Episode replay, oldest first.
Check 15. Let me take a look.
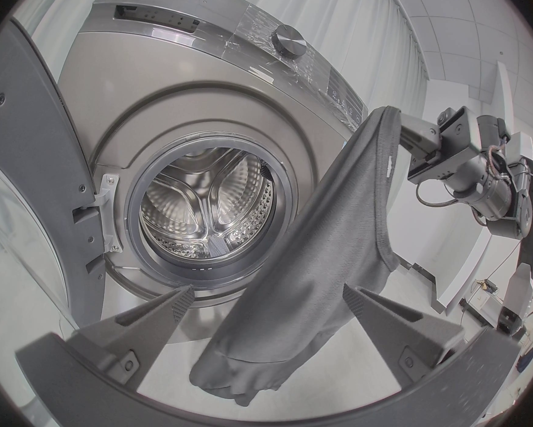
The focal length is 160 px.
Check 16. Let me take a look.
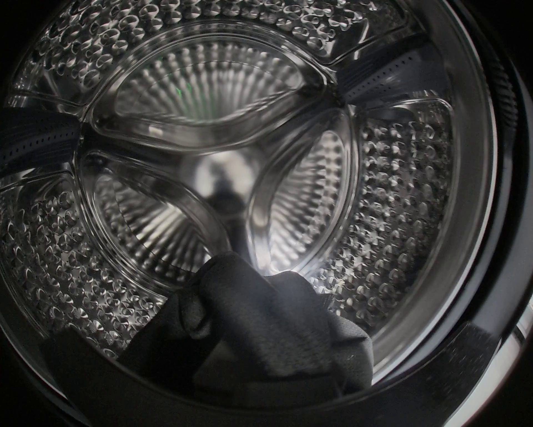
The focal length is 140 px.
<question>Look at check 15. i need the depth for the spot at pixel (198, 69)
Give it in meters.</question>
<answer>0.146 m</answer>
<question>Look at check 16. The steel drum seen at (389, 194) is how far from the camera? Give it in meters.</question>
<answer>0.172 m</answer>
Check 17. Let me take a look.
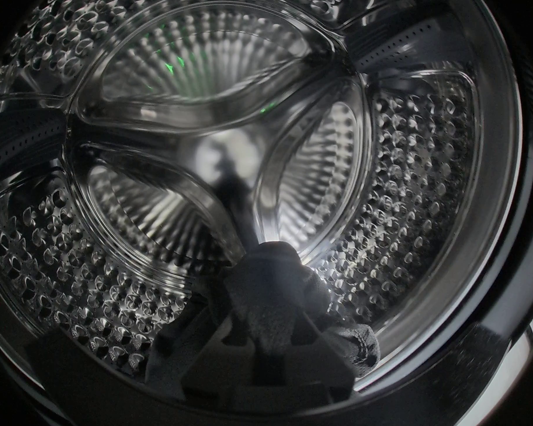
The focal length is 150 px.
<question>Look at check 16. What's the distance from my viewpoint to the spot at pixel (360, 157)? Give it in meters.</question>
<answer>0.212 m</answer>
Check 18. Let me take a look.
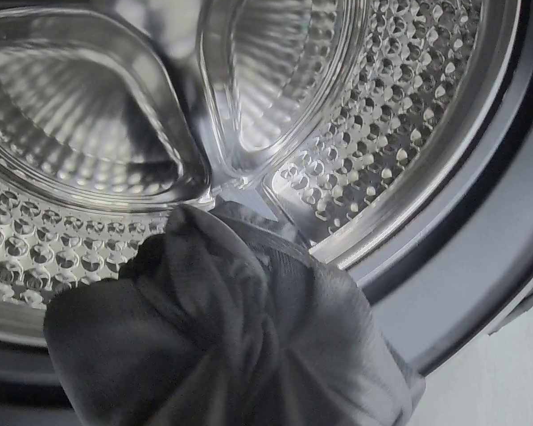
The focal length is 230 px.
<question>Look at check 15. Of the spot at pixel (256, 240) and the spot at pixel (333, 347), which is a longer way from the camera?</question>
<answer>the spot at pixel (333, 347)</answer>
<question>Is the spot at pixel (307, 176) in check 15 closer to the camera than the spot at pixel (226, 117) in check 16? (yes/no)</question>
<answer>no</answer>
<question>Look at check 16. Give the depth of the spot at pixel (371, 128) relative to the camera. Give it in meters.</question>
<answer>0.170 m</answer>
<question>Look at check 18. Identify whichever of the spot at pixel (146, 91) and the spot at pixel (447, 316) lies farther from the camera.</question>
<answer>the spot at pixel (146, 91)</answer>
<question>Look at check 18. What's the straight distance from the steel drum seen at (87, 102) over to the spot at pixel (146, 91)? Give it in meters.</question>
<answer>0.064 m</answer>
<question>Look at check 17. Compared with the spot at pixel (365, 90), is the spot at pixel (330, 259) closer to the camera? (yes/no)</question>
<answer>no</answer>
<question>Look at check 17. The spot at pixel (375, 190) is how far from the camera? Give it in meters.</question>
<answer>0.211 m</answer>
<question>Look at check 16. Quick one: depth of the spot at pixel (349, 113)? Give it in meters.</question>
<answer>0.183 m</answer>
